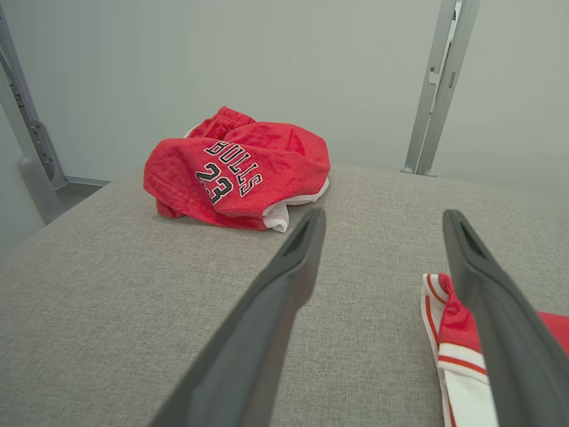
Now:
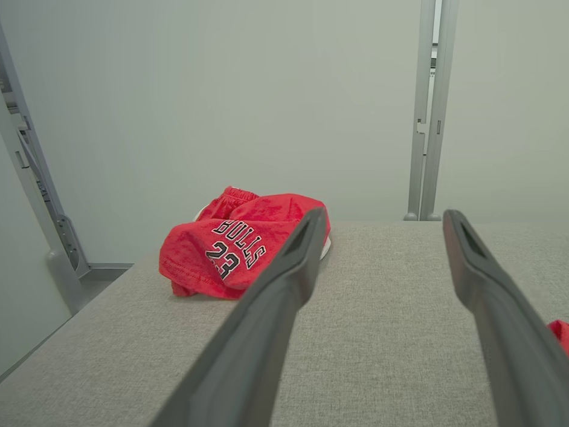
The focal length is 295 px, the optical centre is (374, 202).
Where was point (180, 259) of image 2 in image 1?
[167, 177]
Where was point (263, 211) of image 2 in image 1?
[260, 138]
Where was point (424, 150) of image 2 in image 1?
[432, 106]
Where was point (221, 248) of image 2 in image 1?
[214, 171]
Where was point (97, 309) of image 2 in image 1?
[73, 220]
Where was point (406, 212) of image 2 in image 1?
[404, 166]
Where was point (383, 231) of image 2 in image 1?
[383, 179]
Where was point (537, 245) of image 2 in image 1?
[537, 214]
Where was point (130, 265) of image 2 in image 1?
[110, 181]
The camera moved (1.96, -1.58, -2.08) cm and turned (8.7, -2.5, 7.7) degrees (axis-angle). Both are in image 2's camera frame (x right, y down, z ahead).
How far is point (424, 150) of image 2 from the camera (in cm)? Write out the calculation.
Same point in image 1: (432, 106)
Lens distortion: small
Without the rotation = (432, 106) rotated by (-8.7, 2.5, -7.7) degrees = (433, 145)
Disparity in x = 433 − 424 = 9 px, too small to triangulate
Estimated depth ≈ 79.1 cm
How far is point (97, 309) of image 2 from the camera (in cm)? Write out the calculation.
Same point in image 1: (73, 220)
Lens distortion: too large to triangulate
Estimated depth ≈ 32.5 cm
